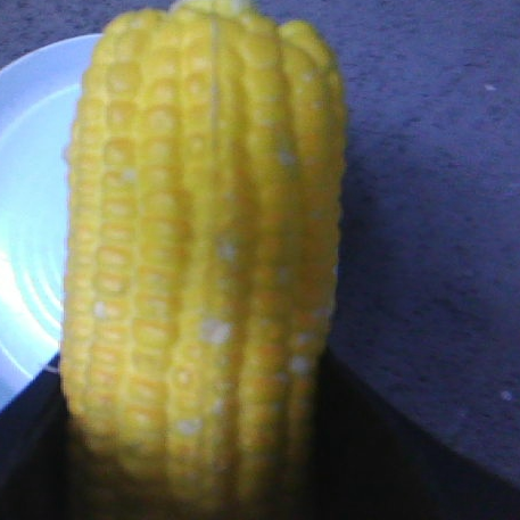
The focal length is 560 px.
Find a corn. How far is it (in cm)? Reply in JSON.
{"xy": [205, 153], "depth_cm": 8.2}
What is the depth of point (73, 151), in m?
0.09
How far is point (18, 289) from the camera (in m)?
0.26
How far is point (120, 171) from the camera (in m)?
0.09
